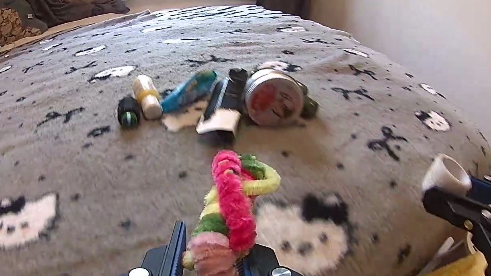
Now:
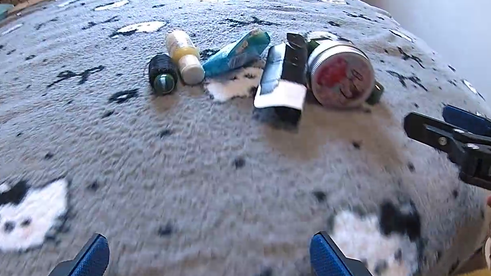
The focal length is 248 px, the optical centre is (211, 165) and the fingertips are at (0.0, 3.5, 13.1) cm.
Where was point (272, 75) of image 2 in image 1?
[214, 106]
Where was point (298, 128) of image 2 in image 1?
[233, 146]
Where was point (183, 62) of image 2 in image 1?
[145, 102]
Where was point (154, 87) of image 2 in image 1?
[121, 123]
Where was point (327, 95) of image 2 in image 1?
[262, 117]
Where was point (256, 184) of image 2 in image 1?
[194, 189]
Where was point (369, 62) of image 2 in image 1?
[297, 84]
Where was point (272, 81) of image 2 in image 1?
[212, 111]
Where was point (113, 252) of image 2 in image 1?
[88, 241]
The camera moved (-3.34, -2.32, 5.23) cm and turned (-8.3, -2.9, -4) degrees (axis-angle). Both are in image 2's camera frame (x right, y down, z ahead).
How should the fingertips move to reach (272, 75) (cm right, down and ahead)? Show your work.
Match in image 1: (214, 106)
Lens distortion: too large to triangulate
Depth by eye ≈ 20.6 cm
Right of the camera ≈ 5.4 cm
Down from the camera ≈ -8.0 cm
From the fingertips = (right, down, depth) − fingertips = (5.4, -8.0, 20.6) − (0.0, 3.5, 13.1) = (5.4, -11.5, 7.5) cm
Between the fingers? no
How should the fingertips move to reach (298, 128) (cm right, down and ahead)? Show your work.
Match in image 1: (233, 146)
Lens distortion: too large to triangulate
Depth by eye ≈ 19.5 cm
Right of the camera ≈ 7.2 cm
Down from the camera ≈ -3.0 cm
From the fingertips = (right, down, depth) − fingertips = (7.2, -3.0, 19.5) − (0.0, 3.5, 13.1) = (7.2, -6.5, 6.4) cm
Between the fingers? no
